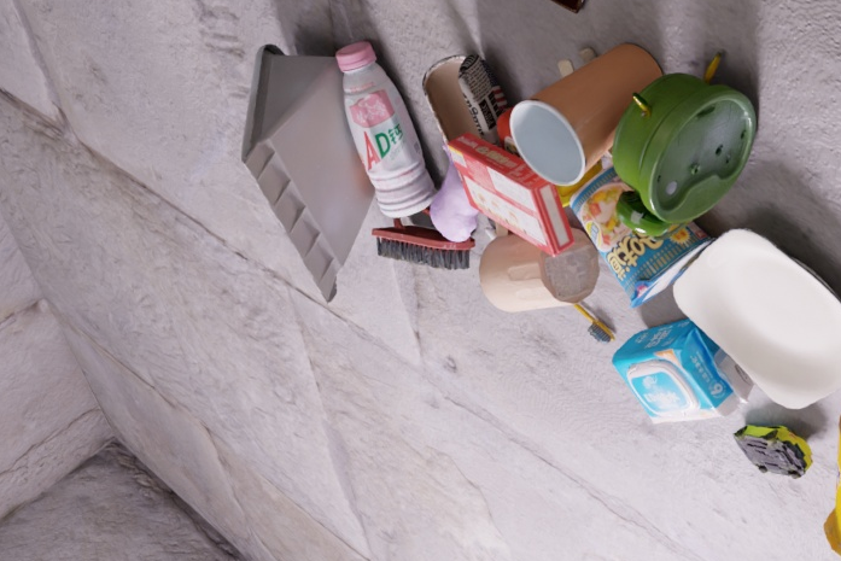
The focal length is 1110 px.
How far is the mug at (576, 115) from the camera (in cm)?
91.5
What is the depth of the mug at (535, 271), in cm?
114.6
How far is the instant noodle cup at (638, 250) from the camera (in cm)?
99.4
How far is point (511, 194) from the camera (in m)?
1.002
